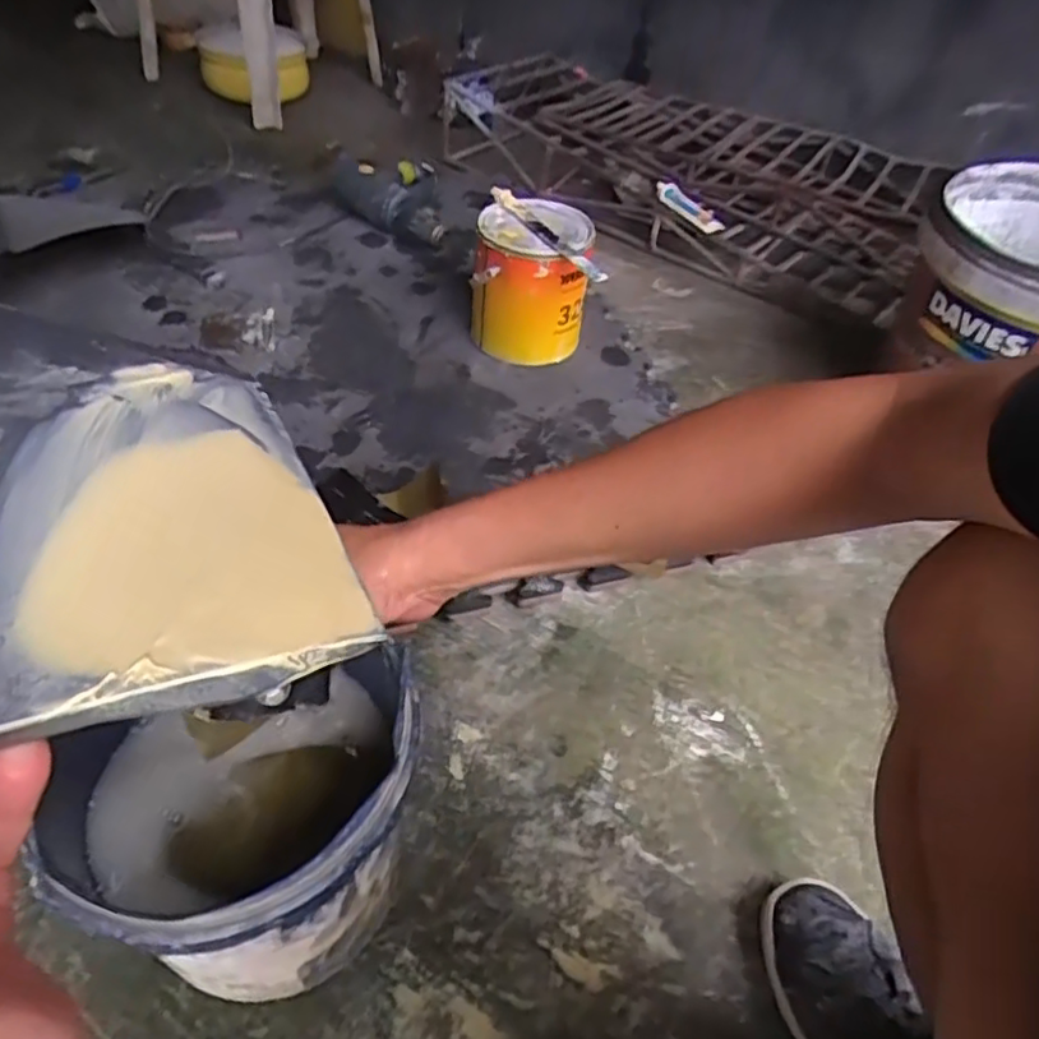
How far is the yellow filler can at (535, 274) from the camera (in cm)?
106.7
